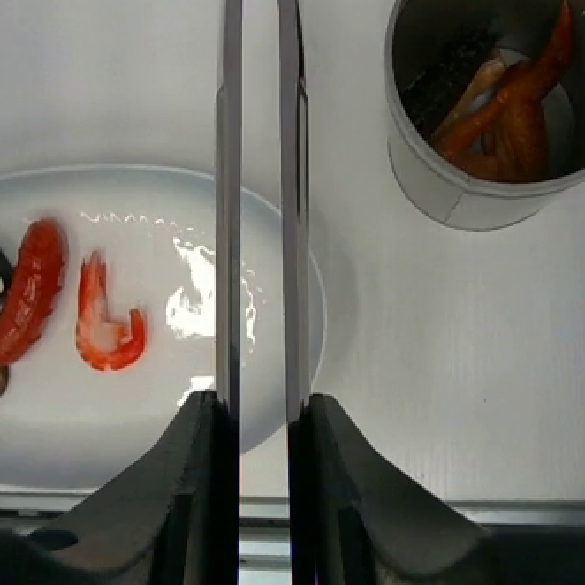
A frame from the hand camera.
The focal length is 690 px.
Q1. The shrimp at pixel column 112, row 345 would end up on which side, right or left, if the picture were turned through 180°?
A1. Right.

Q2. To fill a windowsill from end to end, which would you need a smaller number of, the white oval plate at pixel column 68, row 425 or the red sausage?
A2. The white oval plate.

